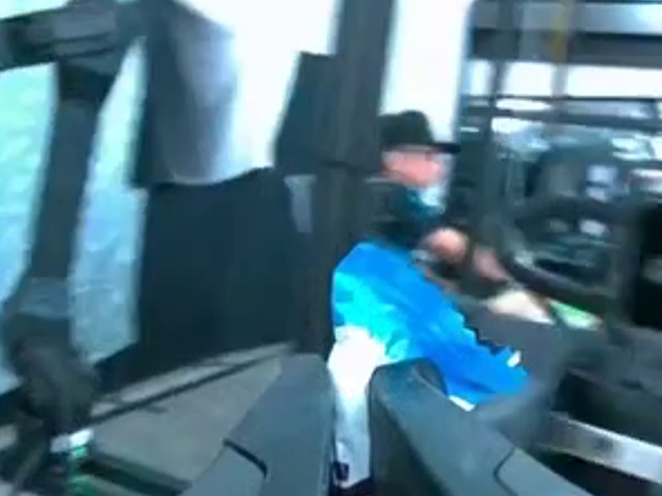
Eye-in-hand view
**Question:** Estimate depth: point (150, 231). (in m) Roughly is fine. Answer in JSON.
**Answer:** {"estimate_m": 2.22}

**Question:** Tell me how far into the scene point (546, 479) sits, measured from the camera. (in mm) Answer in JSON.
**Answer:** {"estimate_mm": 70}

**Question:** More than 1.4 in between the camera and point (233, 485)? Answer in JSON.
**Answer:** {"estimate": true}

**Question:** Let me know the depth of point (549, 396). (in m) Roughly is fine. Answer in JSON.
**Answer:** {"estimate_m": 0.20}

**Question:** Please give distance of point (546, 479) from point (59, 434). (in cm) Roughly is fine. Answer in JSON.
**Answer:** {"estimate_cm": 64}

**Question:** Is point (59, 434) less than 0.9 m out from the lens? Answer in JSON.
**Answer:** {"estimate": true}

